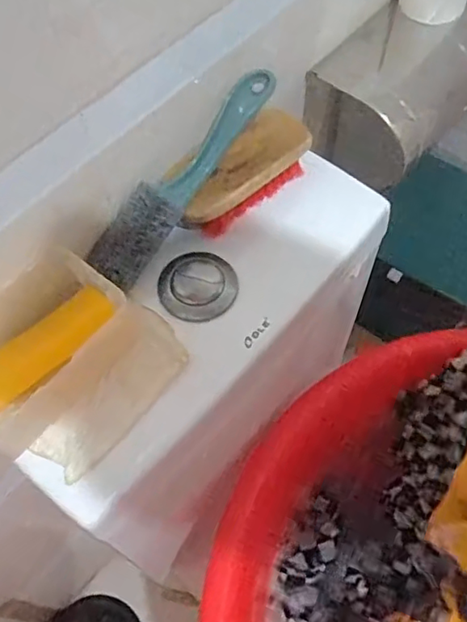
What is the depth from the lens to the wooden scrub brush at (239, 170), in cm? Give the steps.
Edge pixels: (294, 116), (192, 229)
True size across the line of sight: about 12.0 cm
Apparent size = sqrt((294 - 192)^2 + (229 - 116)^2) = 152 px
Focal length: about 590 px
Depth = focal length * true size / apparent size = 590 * 12.0 / 152 = 46.6 cm
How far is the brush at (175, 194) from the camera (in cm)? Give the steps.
Edge pixels: (259, 69), (106, 279)
True size across the line of sight: about 19.1 cm
Apparent size = sqrt((259 - 106)^2 + (279 - 69)^2) = 260 px
Depth = focal length * true size / apparent size = 590 * 19.1 / 260 = 43.3 cm
